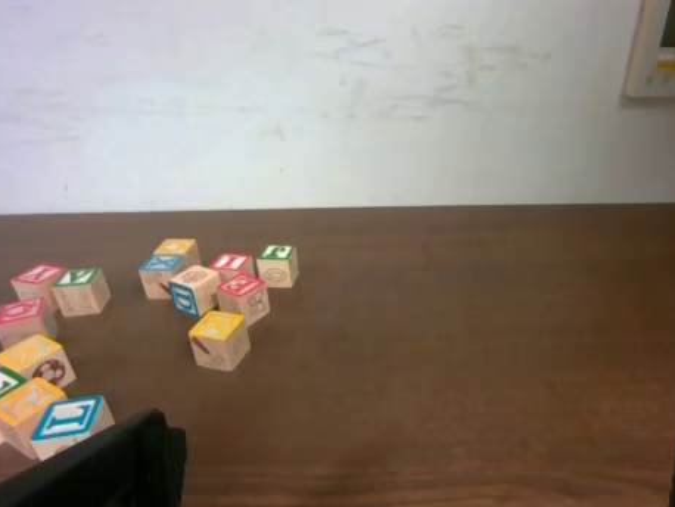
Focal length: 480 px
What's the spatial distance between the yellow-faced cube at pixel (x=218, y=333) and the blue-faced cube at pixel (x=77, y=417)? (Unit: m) 0.098
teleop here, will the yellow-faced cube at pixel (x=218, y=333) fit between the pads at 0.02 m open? No
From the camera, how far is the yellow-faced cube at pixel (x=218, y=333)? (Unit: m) 0.348
